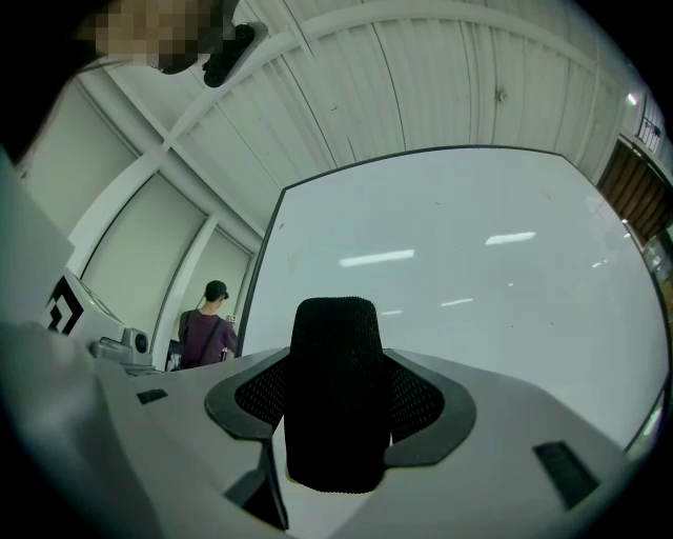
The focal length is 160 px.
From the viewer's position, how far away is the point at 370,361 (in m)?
0.090

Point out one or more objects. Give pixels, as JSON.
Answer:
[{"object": "white ribbed ceiling", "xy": [420, 73]}]
